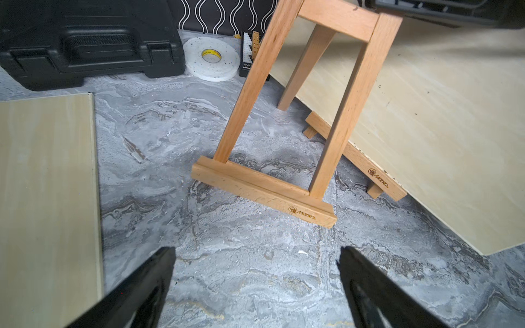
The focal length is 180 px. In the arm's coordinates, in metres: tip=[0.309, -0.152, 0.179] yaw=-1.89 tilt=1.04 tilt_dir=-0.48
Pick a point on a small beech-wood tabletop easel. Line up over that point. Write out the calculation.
Small beech-wood tabletop easel: at (264, 196)
Where the gripper would land: (225, 268)
Error right in the picture ≈ 0.037 m
Error up in the picture ≈ 0.072 m
Picture right, in the arm's axes = (cos(yaw), sin(yaw)) = (cos(-1.89), sin(-1.89)) = (-0.314, -0.949)
Picture up, in the arm's axes = (-sin(yaw), cos(yaw)) = (0.949, -0.314)
Move = error right × picture right + error up × picture up = 0.037 × (-0.314, -0.949) + 0.072 × (0.949, -0.314) = (0.057, -0.058) m
Target = tip + move = (0.309, -0.152) + (0.057, -0.058) = (0.366, -0.210) m
Length of the move = √(0.057² + (-0.058)²) = 0.081 m
Lined up before the move (within 0.02 m)? 0.081 ≥ 0.02, so no
